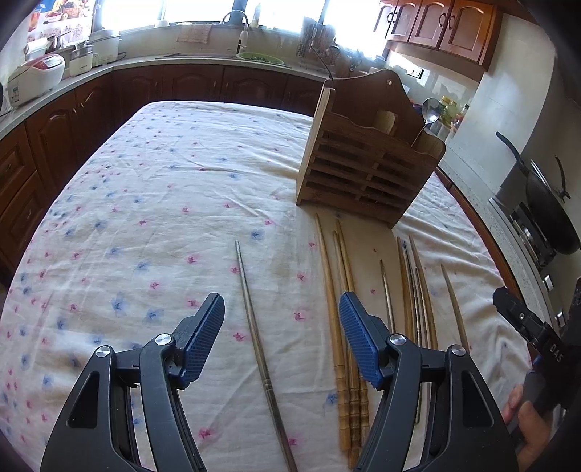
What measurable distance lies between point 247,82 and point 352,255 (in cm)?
118.3

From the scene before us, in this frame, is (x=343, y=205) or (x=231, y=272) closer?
(x=231, y=272)

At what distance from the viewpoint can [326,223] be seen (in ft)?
0.824

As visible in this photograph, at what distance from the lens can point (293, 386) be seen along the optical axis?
0.133 metres

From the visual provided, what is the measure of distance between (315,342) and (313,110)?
1.303m

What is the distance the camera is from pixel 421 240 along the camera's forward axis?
0.280 meters

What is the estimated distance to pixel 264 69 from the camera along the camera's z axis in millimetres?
950

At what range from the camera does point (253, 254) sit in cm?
20.0

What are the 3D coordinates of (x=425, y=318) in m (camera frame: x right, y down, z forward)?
(0.156, 0.086, 0.193)

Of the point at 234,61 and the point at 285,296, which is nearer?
the point at 285,296

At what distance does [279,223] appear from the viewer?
23.3 cm

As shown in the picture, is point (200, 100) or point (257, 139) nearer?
point (257, 139)

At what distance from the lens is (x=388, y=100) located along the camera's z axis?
20.8 cm

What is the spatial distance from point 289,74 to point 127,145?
3.488 feet

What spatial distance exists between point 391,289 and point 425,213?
218mm

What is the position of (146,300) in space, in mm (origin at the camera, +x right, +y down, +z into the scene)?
(-102, 47, 146)

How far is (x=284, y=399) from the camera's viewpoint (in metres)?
0.125

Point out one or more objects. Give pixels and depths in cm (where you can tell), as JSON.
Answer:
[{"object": "black wok", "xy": [548, 203]}, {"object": "flowered tablecloth", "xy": [145, 203], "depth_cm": 20.7}, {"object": "looser group", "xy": [414, 291], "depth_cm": 21.4}]
